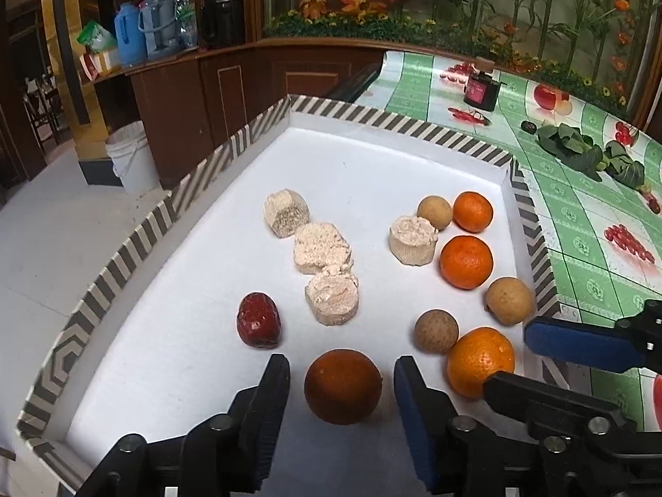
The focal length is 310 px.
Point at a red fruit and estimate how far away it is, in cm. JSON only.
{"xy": [257, 321], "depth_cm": 13.8}
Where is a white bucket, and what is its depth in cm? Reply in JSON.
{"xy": [128, 147], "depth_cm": 127.7}
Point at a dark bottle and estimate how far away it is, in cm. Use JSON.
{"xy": [481, 92], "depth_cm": 41.0}
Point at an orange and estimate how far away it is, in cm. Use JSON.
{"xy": [481, 354], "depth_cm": 12.8}
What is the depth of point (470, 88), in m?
0.419
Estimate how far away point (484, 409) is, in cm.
13.8
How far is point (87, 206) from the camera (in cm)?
146.0
